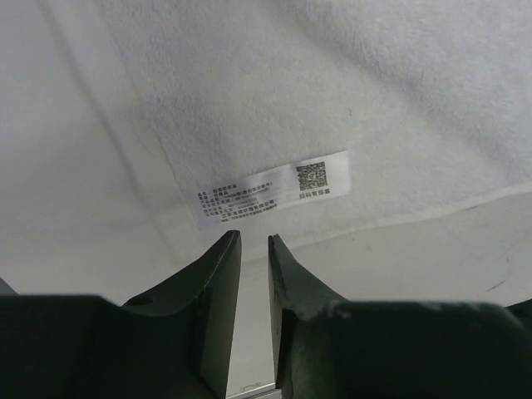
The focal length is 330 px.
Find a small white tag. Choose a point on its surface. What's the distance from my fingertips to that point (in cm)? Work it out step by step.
Where the fingertips would meet: pixel (253, 241), depth ≈ 14.9 cm
Small white tag: pixel (322, 178), depth ≈ 18.3 cm
Forward = object depth - fingertip depth = 18.3 - 14.9 = 3.4 cm
Right of the fingertips ≈ 3.7 cm
Down from the fingertips ≈ -3.1 cm
Total distance = √(forward² + right² + down²) = √(3.4² + 3.7² + (-3.1)²) = 5.9 cm
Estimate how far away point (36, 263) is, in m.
0.179
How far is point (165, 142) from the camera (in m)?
0.155
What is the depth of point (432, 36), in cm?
15.1
